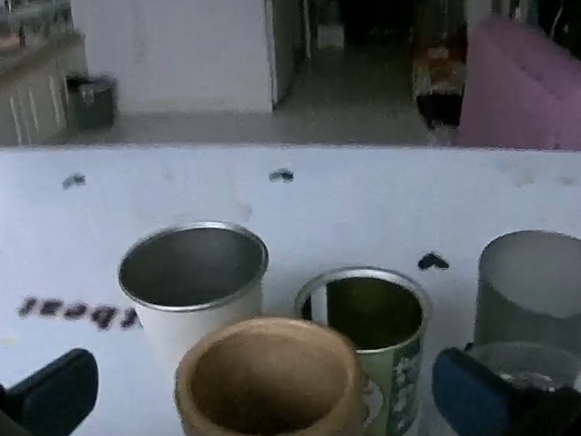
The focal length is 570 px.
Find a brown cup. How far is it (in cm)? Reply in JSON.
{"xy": [268, 396], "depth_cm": 23.2}
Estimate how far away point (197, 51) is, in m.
2.858
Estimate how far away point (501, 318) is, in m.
0.242
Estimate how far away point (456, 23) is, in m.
3.131
